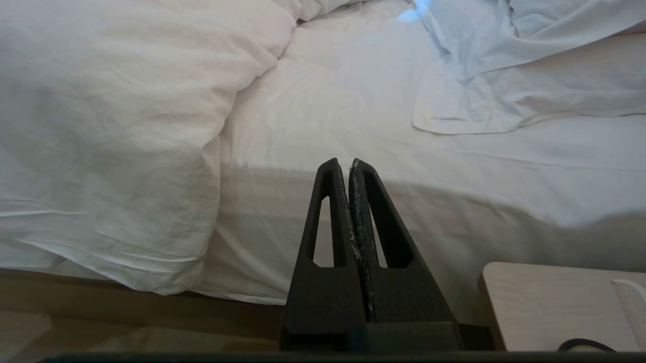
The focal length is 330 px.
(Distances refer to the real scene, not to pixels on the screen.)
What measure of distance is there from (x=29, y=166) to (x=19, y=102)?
0.068m

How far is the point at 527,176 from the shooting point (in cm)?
36.3

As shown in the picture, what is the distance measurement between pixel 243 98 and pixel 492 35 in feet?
1.213

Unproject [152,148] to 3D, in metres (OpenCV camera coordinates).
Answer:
(-0.183, -0.039, 0.338)

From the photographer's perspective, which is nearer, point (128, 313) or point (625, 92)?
point (625, 92)

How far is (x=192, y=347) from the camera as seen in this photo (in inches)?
31.70

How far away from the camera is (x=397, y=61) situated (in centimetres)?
60.0

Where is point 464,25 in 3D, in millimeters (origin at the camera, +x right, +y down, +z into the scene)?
(246, -282, 562)

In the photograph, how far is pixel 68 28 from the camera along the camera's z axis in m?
0.330

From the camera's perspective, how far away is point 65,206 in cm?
35.5

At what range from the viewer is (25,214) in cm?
35.6

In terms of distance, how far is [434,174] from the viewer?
0.370 metres

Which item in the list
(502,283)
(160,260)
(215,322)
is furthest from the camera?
(215,322)

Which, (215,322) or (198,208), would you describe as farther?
(215,322)

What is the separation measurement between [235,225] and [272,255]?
0.064 metres

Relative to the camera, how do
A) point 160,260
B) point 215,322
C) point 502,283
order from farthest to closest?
point 215,322, point 160,260, point 502,283

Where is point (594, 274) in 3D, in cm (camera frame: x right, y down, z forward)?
(26.7, 8.8, 31.5)

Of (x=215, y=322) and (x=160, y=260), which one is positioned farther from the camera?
(x=215, y=322)

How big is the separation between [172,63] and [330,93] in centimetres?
22.0

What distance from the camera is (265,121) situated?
42.2 cm

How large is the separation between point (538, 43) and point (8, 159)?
62.5cm

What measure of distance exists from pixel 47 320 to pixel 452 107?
3.696ft

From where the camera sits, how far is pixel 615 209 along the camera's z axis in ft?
1.092
